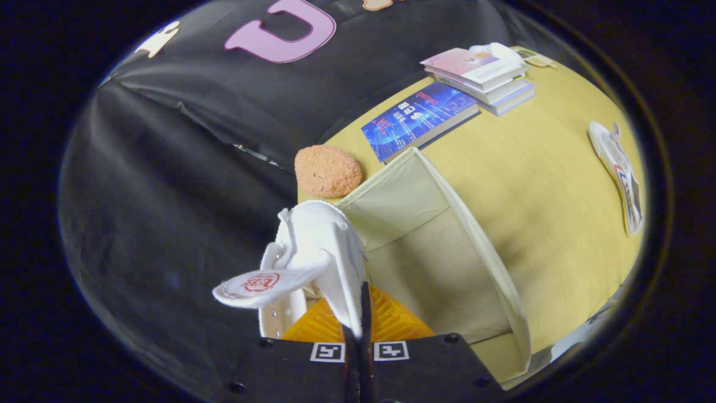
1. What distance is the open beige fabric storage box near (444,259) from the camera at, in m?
The camera is 0.28 metres from the open beige fabric storage box near (444,259).
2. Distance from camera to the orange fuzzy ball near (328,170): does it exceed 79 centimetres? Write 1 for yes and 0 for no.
0
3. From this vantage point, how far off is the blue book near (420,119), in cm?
The depth is 40 centimetres.
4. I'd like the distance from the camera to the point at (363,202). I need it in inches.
Roughly 9 inches from the viewpoint.
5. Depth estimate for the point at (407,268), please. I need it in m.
The camera is 0.31 metres from the point at (407,268).
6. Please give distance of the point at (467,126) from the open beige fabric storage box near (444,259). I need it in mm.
About 323 millimetres.
